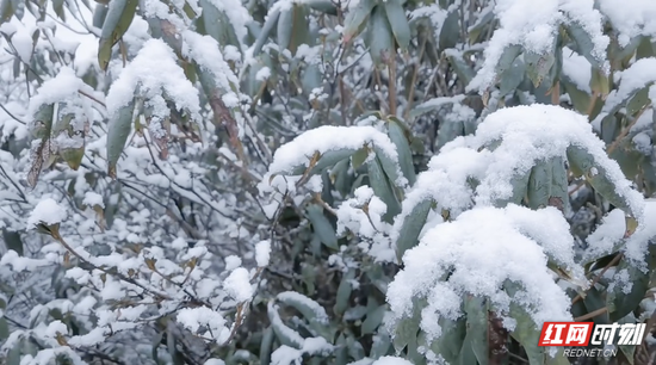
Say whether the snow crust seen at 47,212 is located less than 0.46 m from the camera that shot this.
No
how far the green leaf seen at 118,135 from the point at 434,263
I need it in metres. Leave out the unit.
0.370
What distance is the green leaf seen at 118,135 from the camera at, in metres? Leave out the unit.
0.797
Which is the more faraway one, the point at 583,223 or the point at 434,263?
point at 583,223
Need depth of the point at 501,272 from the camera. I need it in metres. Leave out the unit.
0.623
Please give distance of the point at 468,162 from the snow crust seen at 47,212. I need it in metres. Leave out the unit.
0.538
